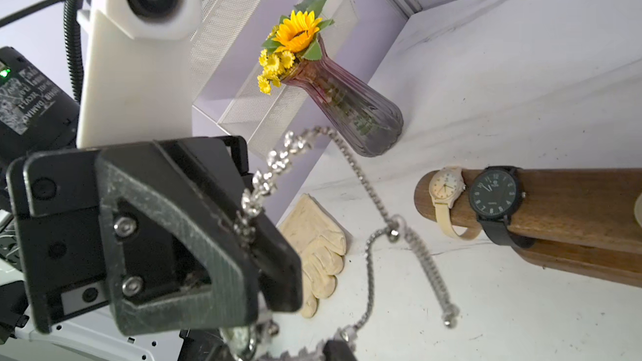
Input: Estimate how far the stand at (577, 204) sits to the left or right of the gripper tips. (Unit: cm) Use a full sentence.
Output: The left-right offset of the stand at (577, 204) with respect to the end effector is 20.8 cm to the right.
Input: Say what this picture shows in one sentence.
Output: A black robot gripper holds a silver chain bracelet above a white marble-look surface, with watches on a wooden stand, a glove and a vase of flowers nearby.
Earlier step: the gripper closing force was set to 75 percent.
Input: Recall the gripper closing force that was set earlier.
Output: 75 percent
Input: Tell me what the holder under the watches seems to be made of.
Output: It seems to be made of brown wood.
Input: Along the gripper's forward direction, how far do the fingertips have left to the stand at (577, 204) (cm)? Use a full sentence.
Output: In the gripper's forward direction, the gap from the tips to the stand at (577, 204) measures 13.6 cm.
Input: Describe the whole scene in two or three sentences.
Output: A dark gripper with a sparkly silver chain hanging from it fills the left and middle of the view, over a pale, marble-patterned surface. Two watches, one cream and one black, are on a brown holder at the right, and a cream glove lies behind the gripper. A pinkish glass vase with yellow flowers stands near the top, and other robot equipment is visible at the left.
